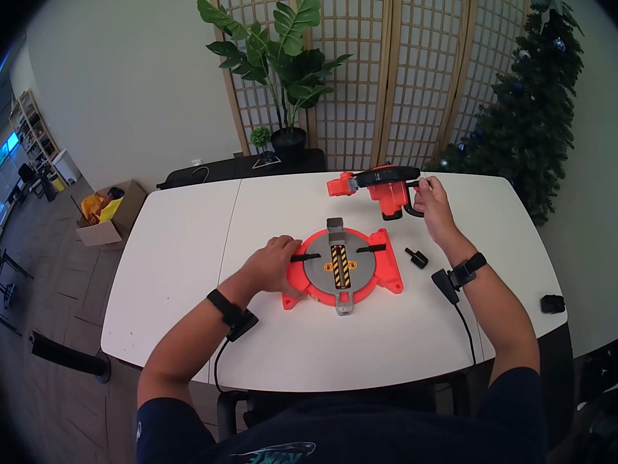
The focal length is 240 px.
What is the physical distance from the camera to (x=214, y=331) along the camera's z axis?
33.4 centimetres

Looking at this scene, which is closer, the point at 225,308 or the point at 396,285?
the point at 225,308

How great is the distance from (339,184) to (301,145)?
0.750 m

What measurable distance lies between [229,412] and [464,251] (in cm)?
57.7

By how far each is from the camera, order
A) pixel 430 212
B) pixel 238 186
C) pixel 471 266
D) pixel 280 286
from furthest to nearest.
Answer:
pixel 238 186, pixel 280 286, pixel 430 212, pixel 471 266

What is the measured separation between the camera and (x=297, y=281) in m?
0.474

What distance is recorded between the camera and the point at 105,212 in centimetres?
124.4

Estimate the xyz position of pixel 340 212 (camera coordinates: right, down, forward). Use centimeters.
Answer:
(8.0, -5.1, 60.6)

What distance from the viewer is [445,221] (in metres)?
0.361

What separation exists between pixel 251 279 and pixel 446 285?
0.349 meters

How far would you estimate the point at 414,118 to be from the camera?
3.678ft

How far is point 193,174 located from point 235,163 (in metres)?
0.270

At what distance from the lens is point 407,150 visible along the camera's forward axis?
131.0cm

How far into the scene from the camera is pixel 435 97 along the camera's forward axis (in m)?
1.010

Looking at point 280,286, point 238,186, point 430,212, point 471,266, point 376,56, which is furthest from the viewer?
point 376,56

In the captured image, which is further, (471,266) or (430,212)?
(430,212)

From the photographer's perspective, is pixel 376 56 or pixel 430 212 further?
pixel 376 56

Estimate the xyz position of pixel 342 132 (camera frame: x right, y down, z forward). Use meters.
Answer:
(0.180, -0.555, 1.238)

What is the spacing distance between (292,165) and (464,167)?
2.961ft

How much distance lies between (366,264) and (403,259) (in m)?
0.107

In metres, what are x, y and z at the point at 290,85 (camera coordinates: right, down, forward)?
(-0.086, -0.627, 0.872)

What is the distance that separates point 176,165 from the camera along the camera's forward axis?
53.58 inches

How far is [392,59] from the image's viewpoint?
86.8cm
